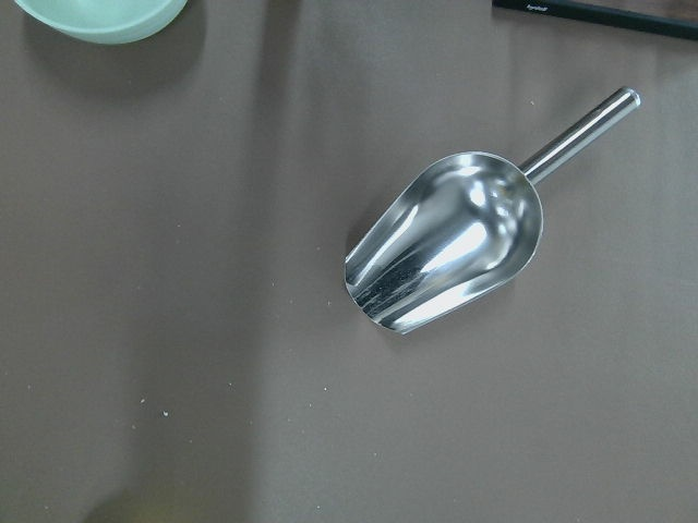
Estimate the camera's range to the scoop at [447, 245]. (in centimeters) 36.7
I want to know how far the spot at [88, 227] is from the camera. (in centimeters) 37.3
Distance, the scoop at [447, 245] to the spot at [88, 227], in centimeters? 26.5
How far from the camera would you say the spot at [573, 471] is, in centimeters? 38.3
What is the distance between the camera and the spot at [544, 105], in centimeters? 39.6
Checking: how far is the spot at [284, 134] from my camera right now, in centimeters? 38.4
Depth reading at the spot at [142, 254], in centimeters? 37.4
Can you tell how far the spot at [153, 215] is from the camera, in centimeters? 37.6
